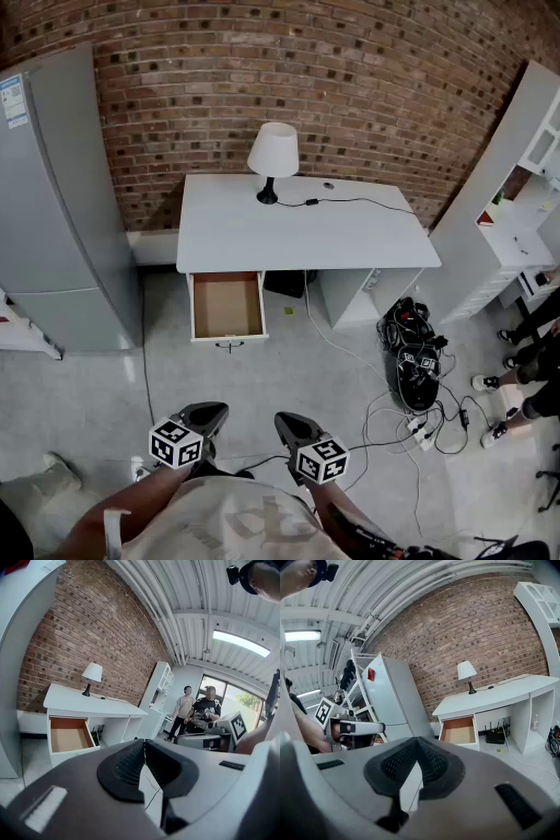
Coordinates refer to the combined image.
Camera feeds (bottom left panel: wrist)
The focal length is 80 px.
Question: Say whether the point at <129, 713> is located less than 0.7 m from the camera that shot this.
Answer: No

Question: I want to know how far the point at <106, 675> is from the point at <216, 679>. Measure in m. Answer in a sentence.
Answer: In the real scene, the point at <106, 675> and the point at <216, 679> are separated by 3.584 m, point to point.

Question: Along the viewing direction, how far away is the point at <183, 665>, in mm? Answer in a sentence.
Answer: In camera coordinates, the point at <183, 665> has a depth of 2735 mm.

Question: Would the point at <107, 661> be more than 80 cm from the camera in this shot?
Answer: Yes

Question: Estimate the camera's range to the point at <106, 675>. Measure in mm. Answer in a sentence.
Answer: In camera coordinates, the point at <106, 675> has a depth of 1188 mm.

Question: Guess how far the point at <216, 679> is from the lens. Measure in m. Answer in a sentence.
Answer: The camera sees the point at <216, 679> at a depth of 2.363 m.

